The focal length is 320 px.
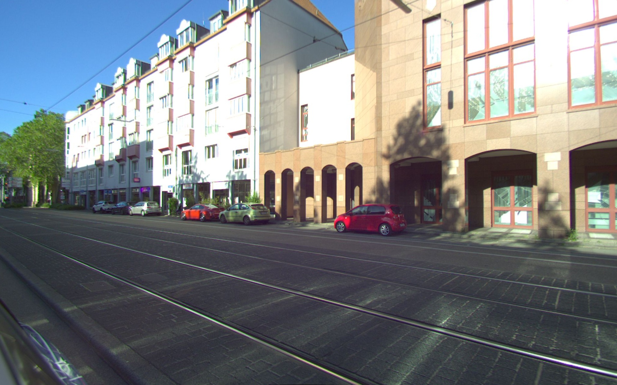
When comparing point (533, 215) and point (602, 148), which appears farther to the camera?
point (533, 215)

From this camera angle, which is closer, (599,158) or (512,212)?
(599,158)

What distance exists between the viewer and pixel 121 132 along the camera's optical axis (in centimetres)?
4113

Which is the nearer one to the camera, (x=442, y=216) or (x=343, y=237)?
(x=343, y=237)

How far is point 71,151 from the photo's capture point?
57954mm

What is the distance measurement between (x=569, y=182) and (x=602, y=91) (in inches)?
133

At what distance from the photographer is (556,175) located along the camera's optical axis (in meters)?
12.4

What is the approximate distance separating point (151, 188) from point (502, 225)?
34328mm

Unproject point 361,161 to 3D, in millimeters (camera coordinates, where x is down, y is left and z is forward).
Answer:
(-1662, -3262, 18265)

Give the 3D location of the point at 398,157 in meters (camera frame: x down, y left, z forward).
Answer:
(-1.76, -4.99, 16.85)

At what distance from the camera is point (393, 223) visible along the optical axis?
14.4 meters

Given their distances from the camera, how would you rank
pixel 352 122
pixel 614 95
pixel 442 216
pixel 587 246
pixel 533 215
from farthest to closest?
pixel 352 122 → pixel 442 216 → pixel 533 215 → pixel 614 95 → pixel 587 246

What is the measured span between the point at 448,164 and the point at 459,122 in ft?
6.24

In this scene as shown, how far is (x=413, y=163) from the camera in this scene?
63.4 feet

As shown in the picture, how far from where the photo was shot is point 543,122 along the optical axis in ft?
41.7

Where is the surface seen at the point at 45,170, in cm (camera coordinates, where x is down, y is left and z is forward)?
(-410, 5140, 6385)

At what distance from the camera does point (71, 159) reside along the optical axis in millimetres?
58508

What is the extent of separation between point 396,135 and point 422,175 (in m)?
3.74

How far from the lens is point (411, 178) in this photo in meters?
19.4

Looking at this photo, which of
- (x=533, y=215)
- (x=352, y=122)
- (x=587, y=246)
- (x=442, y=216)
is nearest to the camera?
(x=587, y=246)

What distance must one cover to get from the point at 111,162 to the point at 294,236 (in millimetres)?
42653

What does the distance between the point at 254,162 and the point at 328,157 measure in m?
7.06

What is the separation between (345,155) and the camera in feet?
61.9
